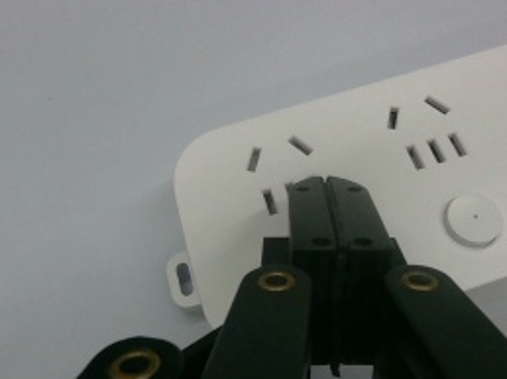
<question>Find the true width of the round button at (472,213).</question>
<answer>0.6 in</answer>
